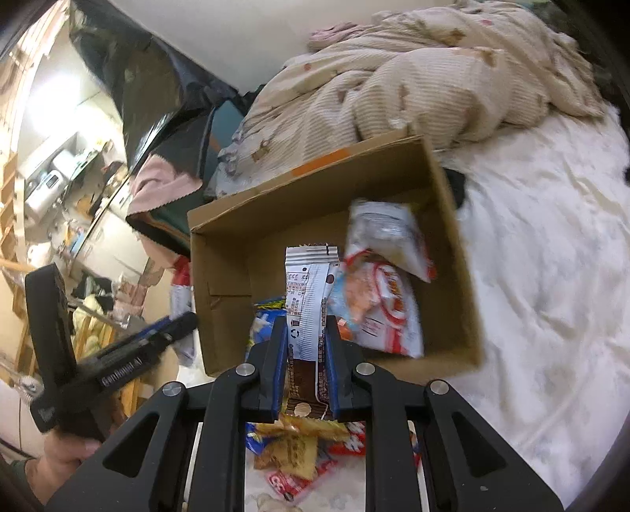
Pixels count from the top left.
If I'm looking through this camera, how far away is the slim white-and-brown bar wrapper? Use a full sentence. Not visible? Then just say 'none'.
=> The range from the camera to the slim white-and-brown bar wrapper is 12.1 cm.
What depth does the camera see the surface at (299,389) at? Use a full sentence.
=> The z-distance from the camera to the surface at (299,389) is 10.1 cm.
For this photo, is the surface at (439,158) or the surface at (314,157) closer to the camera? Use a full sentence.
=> In the depth comparison of the surface at (439,158) and the surface at (314,157), the closer one is the surface at (439,158).
